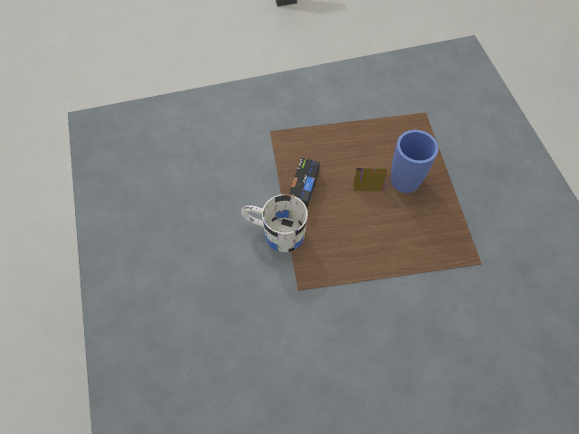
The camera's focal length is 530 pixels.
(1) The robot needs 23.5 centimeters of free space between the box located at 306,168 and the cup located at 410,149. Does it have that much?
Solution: Nope.
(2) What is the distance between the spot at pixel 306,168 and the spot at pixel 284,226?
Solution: 11.4 centimeters.
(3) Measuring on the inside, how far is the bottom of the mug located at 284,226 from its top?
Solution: 7.1 centimeters.
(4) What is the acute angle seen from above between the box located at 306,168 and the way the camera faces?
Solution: 16°.
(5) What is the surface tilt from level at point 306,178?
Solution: 0°.
